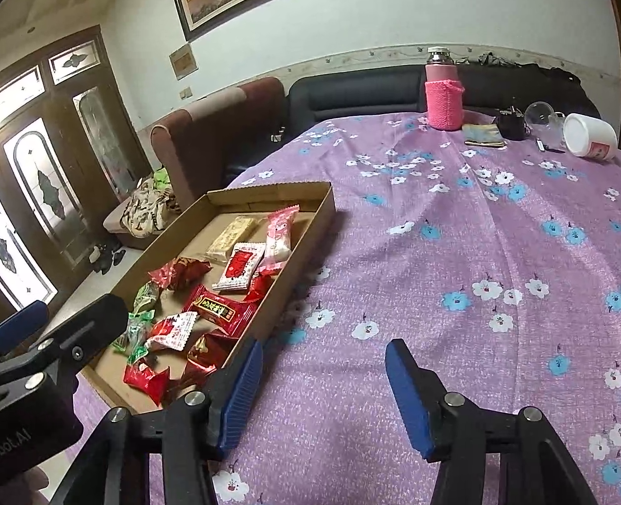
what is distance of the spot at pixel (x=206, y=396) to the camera approximately 7.4 cm
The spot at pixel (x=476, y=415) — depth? approximately 6.0 cm
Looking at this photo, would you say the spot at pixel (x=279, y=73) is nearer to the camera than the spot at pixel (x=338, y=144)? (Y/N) N
